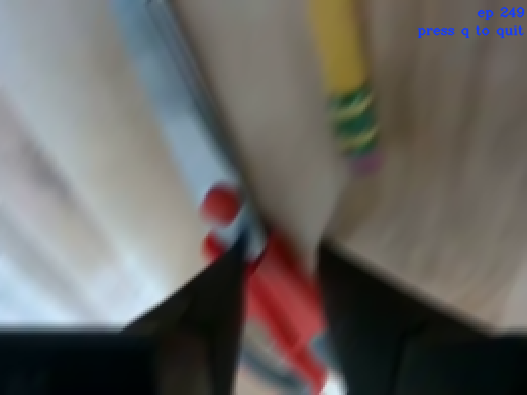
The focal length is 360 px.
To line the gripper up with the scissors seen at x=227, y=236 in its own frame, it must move 0.009 metres up.
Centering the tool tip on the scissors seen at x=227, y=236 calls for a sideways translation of 0.017 metres left.
